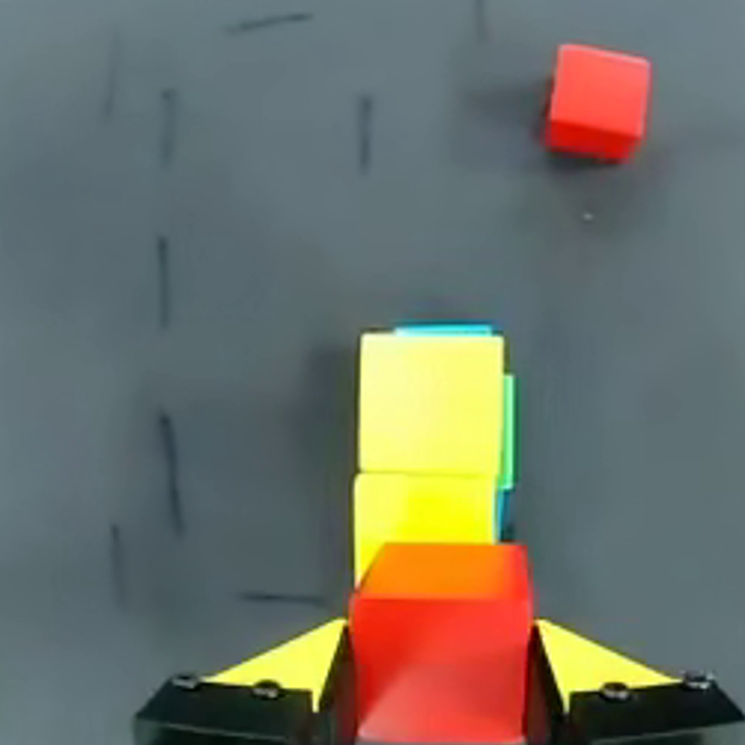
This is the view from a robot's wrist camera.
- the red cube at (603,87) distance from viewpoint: 7.2 inches
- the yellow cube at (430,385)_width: 1.2 inches
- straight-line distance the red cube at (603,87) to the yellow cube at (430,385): 4.8 inches
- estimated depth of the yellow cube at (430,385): 5.2 inches
